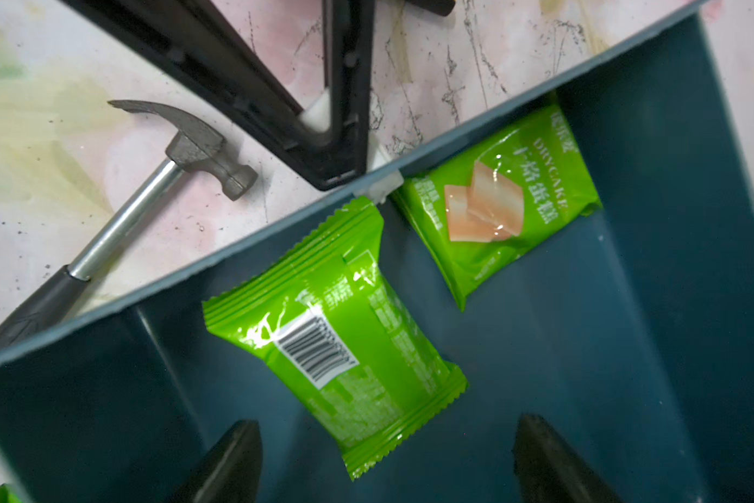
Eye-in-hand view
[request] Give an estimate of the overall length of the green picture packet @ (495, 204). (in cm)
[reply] around 6.7 cm
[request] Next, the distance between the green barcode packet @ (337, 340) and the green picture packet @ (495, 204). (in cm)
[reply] around 7.0 cm
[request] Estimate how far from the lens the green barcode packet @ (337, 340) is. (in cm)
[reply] around 10.3 cm
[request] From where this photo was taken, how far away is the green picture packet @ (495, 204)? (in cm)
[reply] around 13.0 cm
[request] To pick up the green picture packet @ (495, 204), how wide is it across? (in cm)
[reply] around 4.2 cm
